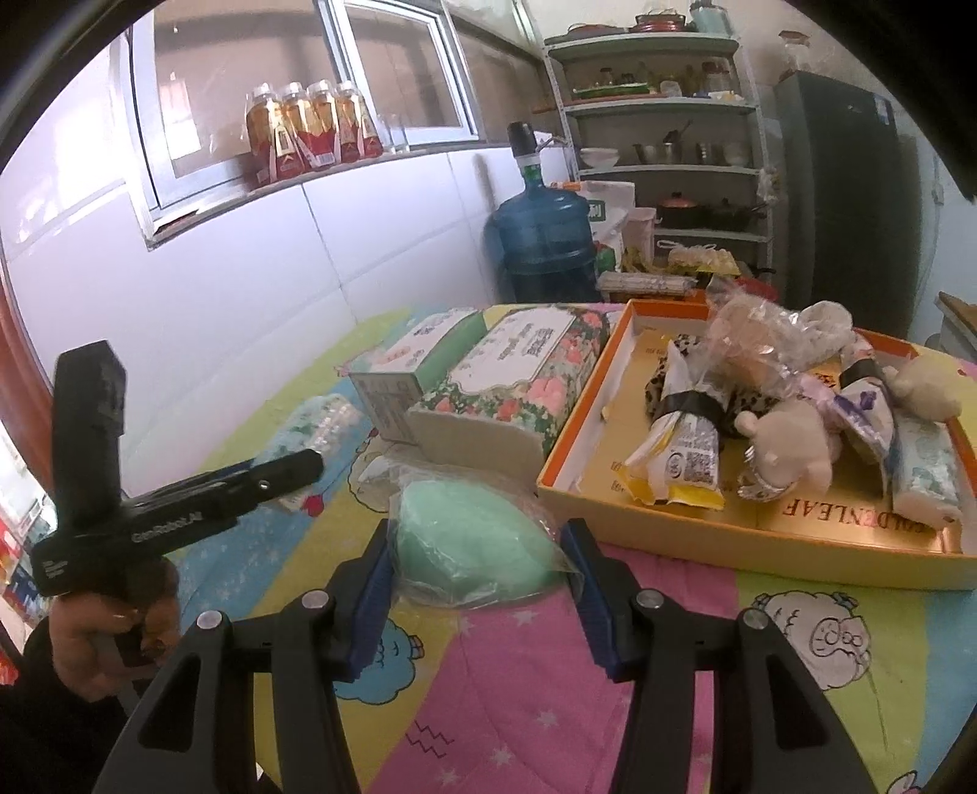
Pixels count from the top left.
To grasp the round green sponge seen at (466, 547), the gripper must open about 1.8 inches.
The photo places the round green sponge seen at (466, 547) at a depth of 3.8 inches.
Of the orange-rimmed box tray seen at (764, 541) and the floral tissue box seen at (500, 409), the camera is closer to the orange-rimmed box tray.
